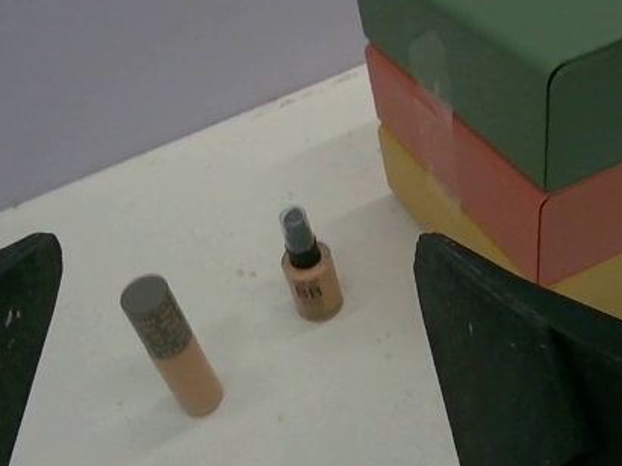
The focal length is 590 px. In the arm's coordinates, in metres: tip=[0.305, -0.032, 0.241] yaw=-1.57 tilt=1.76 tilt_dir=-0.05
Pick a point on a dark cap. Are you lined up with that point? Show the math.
Dark cap: at (149, 303)
Where the gripper would land if it went straight down: below the picture
Gap right in the picture ≈ -0.095 m
Gap up in the picture ≈ 0.111 m
Picture right, in the arm's axes = (cos(yaw), sin(yaw)) = (cos(-1.57), sin(-1.57)) = (0.001, -1.000)
Picture up, in the arm's axes = (-sin(yaw), cos(yaw)) = (1.000, 0.001)
Move = gap right * picture right + gap up * picture up = -0.095 * (0.001, -1.000) + 0.111 * (1.000, 0.001) = (0.111, 0.095) m
Target = tip + move = (0.305, -0.032) + (0.111, 0.095) = (0.416, 0.063) m
Length of the move = sqrt(0.111^2 + 0.095^2) = 0.146 m
Lined up (within 0.02 m)? 0.146 >= 0.02, so no
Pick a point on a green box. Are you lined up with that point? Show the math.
Green box: at (562, 6)
Where the gripper would land if it went straight down: below the picture
Gap right in the picture ≈ 0.137 m
Gap up in the picture ≈ 0.147 m
Picture right, in the arm's axes = (cos(yaw), sin(yaw)) = (cos(-1.57), sin(-1.57)) = (0.001, -1.000)
Picture up, in the arm's axes = (-sin(yaw), cos(yaw)) = (1.000, 0.001)
Move = gap right * picture right + gap up * picture up = 0.137 * (0.001, -1.000) + 0.147 * (1.000, 0.001) = (0.147, -0.137) m
Target = tip + move = (0.305, -0.032) + (0.147, -0.137) = (0.452, -0.169) m
Length of the move = sqrt(0.147^2 + (-0.137)^2) = 0.201 m
Lined up (within 0.02 m)? 0.201 >= 0.02, so no
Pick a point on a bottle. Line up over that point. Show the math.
Bottle: at (306, 264)
Where the gripper would land if it went straight down: below the picture
Gap right in the picture ≈ -0.012 m
Gap up in the picture ≈ 0.172 m
Picture right, in the arm's axes = (cos(yaw), sin(yaw)) = (cos(-1.57), sin(-1.57)) = (0.001, -1.000)
Picture up, in the arm's axes = (-sin(yaw), cos(yaw)) = (1.000, 0.001)
Move = gap right * picture right + gap up * picture up = -0.012 * (0.001, -1.000) + 0.172 * (1.000, 0.001) = (0.172, 0.012) m
Target = tip + move = (0.305, -0.032) + (0.172, 0.012) = (0.477, -0.020) m
Length of the move = sqrt(0.172^2 + 0.012^2) = 0.172 m
Lined up to begin with (within 0.02 m)? 0.172 >= 0.02, so no
